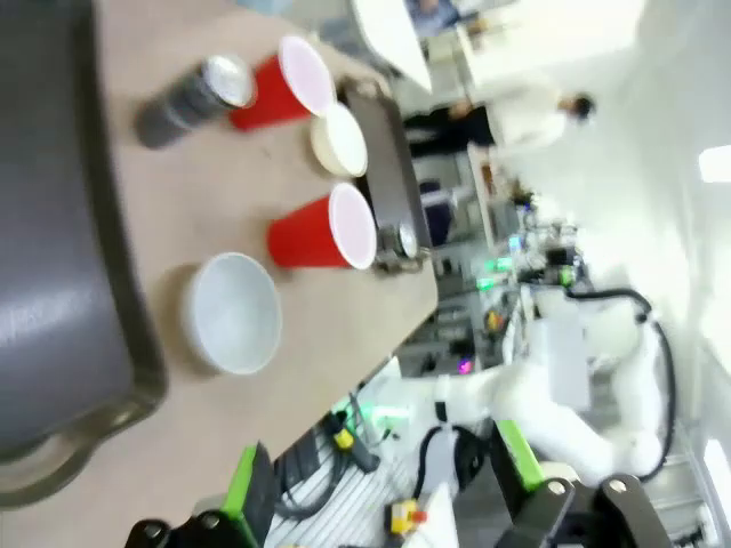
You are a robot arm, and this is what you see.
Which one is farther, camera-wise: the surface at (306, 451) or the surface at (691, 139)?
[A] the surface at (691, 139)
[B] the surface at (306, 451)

A

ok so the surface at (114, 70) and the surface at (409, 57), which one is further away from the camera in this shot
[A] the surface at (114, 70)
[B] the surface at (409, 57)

B

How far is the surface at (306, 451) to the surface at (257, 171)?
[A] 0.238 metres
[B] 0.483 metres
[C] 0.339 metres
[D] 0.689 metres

B

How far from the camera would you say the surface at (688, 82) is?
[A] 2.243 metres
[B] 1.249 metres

A

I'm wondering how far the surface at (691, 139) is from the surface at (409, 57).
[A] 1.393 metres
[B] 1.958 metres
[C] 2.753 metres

C

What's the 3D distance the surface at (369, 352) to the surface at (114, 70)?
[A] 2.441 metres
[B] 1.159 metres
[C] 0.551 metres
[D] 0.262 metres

C

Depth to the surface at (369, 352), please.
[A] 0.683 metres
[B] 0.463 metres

A

